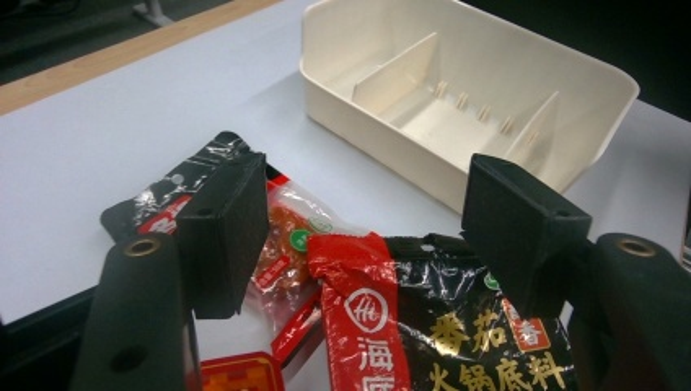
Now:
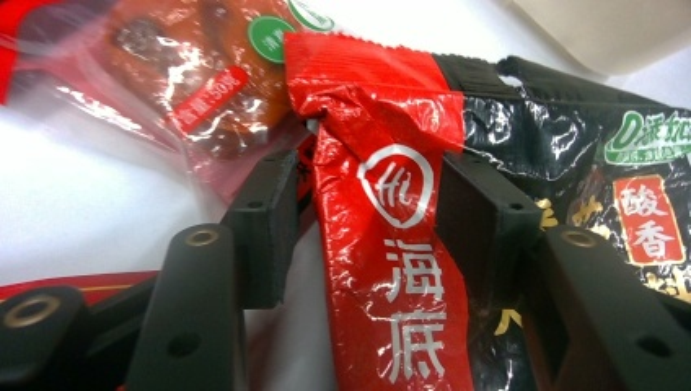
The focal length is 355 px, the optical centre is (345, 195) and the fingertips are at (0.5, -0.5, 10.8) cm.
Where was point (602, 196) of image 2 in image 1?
[494, 308]
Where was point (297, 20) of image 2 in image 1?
[313, 229]
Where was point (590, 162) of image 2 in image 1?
[479, 289]
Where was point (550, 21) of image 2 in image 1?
[459, 209]
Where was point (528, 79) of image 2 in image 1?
[439, 245]
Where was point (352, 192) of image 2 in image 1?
[341, 313]
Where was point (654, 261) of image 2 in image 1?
[532, 348]
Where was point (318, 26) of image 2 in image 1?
[323, 230]
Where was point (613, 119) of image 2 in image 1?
[487, 264]
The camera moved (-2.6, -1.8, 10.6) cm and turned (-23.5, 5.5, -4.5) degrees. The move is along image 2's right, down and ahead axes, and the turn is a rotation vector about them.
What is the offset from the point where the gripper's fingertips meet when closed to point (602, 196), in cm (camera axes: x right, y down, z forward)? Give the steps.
Match in image 1: (494, 308)
Lens distortion: small
Without the rotation = (494, 308) rotated by (23.5, -5.5, 4.5) degrees = (446, 167)
Parallax in x = 446 − 602 = -156 px
Pixels from centre = 446 − 345 = 101 px
Depth = (focal length × move right − pixels from centre × move ahead) ÷ parallax = (355 × (-2.6) − 101 × 10.6) ÷ (-156) = (-923 − 1070.6) ÷ (-156) = -1993.6 ÷ (-156) = 12.8 cm
Right of the camera = (x − centre x) × depth ÷ focal length = (602 − 345) × 12.8 ÷ 355 = 9.3 cm
Down from the camera = (y − centre y) × depth ÷ focal length = (196 − 195) × 12.8 ÷ 355 = 0.0 cm
From the fingertips = (right, down, depth) − fingertips = (9.3, 0.0, 12.8) − (0.5, -0.5, 10.8) = (8.8, 0.5, 2.0) cm
Would the fingertips close on that exact spot? no
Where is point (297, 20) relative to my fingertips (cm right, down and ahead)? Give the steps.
Match in image 1: (313, 229)
Lens distortion: small
Without the rotation = (313, 229) rotated by (23.5, -5.5, 4.5) degrees = (279, 75)
Parallax in y = 75 − 20 = 55 px
Pixels from centre = 75 − 195 = -120 px
Depth = (focal length × move down − pixels from centre × move ahead) ÷ parallax = (355 × (-1.8) − (-120) × 10.6) ÷ 55 = (-639 − (-1272)) ÷ 55 = 633 ÷ 55 = 11.5 cm
Right of the camera = (x − centre x) × depth ÷ focal length = (297 − 345) × 11.5 ÷ 355 = -1.6 cm
Down from the camera = (y − centre y) × depth ÷ focal length = (20 − 195) × 11.5 ÷ 355 = -5.7 cm
From the fingertips = (right, down, depth) − fingertips = (-1.6, -5.7, 11.5) − (0.5, -0.5, 10.8) = (-2.1, -5.2, 0.7) cm
Would the fingertips close on that exact spot? no
